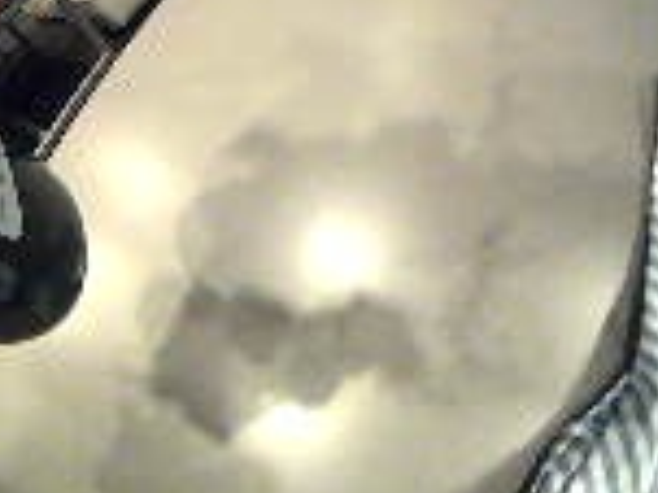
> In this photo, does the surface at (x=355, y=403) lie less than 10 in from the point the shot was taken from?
yes
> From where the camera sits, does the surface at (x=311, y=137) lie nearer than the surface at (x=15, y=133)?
yes
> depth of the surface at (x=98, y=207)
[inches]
~9.2 in
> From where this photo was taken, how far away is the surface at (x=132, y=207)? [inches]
~9.0 in
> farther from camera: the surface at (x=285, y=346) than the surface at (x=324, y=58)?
no
